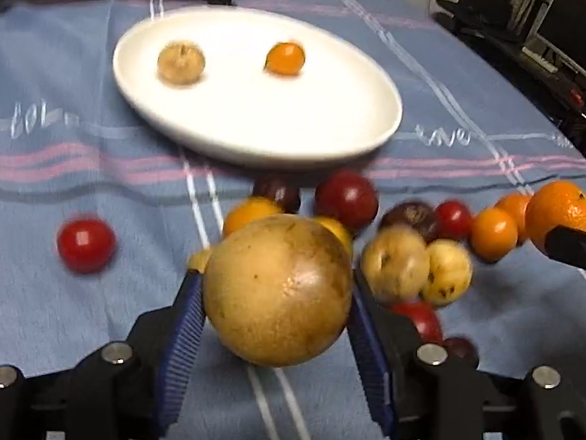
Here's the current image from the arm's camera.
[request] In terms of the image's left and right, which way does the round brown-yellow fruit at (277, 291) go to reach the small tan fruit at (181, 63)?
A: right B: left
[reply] B
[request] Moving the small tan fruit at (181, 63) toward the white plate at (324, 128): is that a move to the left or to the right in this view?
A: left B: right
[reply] B
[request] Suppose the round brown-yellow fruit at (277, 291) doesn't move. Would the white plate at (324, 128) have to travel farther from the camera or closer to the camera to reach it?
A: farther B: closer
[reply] B
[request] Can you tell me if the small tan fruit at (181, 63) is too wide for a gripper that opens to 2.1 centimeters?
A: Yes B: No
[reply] A
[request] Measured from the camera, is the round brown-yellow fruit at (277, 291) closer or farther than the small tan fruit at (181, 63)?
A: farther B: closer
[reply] B
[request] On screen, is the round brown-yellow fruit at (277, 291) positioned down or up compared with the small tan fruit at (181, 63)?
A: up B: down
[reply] B
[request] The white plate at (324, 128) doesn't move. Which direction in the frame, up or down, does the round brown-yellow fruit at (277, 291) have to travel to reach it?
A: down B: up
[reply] B
